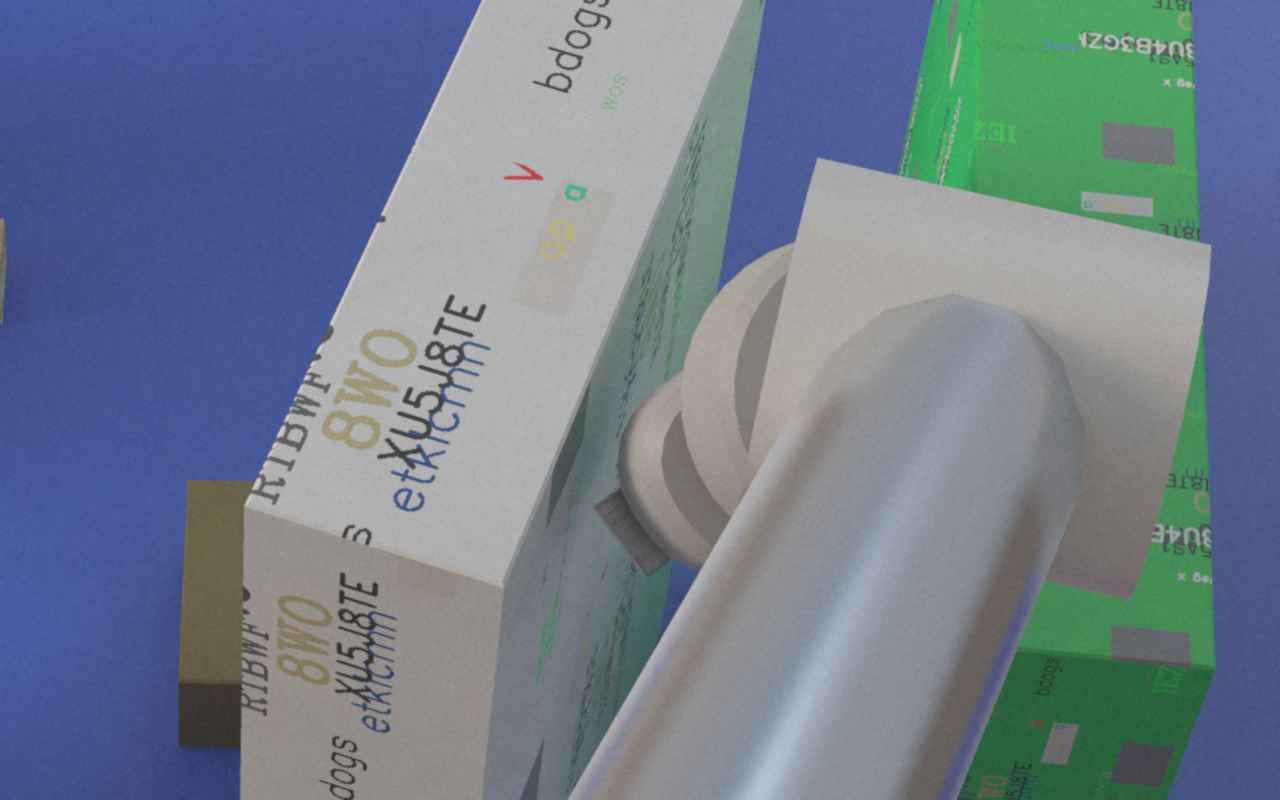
Input: the spot at (75, 516) further than 150 cm from cam
[A] Yes
[B] No
Output: B
Input: Find the distance between the spot at (1147, 781) and the camera.
[A] 100.8 cm
[B] 187.7 cm
Output: A
Input: Now determine: the spot at (1087, 189) or the spot at (234, 144), which is farther from the camera?
[A] the spot at (1087, 189)
[B] the spot at (234, 144)
Output: B
